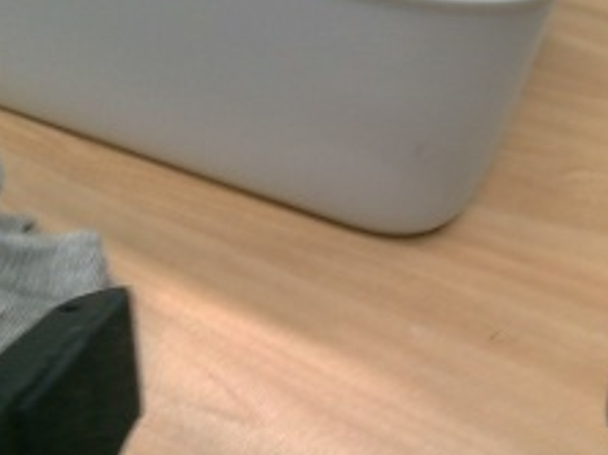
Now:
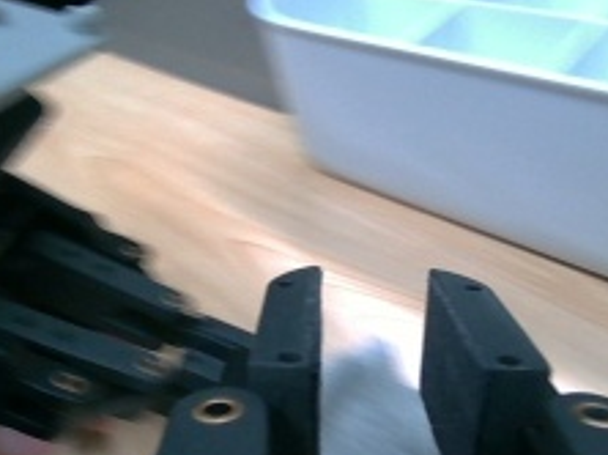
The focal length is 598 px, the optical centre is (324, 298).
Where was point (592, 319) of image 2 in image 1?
[65, 171]
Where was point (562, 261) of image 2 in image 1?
[57, 126]
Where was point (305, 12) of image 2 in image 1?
out of view
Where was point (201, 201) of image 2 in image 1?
out of view
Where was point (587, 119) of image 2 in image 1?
out of view
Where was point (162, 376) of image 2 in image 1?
out of view
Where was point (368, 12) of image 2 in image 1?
out of view
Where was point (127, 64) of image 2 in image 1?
out of view
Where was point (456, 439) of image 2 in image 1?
on the gripper
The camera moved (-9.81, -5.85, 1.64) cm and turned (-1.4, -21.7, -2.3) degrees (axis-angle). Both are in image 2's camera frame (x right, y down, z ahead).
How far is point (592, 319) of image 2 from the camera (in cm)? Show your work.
In image 1: (65, 171)
Lens distortion: small
With the camera's turn undone = (65, 171) rotated by (1.4, 21.7, 2.3) degrees = (310, 161)
Shift in x = 310 - 592 = -282 px
Pixels from centre = 310 - 324 = -14 px
Depth = (focal length × move right - pixels from centre × move ahead) / shift = (598 × (-9.81) - (-14) × 1.64) / (-282) = (-5866.38 - (-22.96)) / (-282) = -5843.42 / (-282) = 20.7 cm
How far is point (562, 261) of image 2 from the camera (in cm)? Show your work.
In image 1: (57, 126)
Lens distortion: small
With the camera's turn undone = (57, 126) rotated by (1.4, 21.7, 2.3) degrees = (305, 120)
Shift in x = 305 - 562 = -257 px
Pixels from centre = 305 - 324 = -19 px
Depth = (focal length × move right - pixels from centre × move ahead) / shift = (598 × (-9.81) - (-19) × 1.64) / (-257) = (-5866.38 - (-31.16)) / (-257) = -5835.22 / (-257) = 22.7 cm
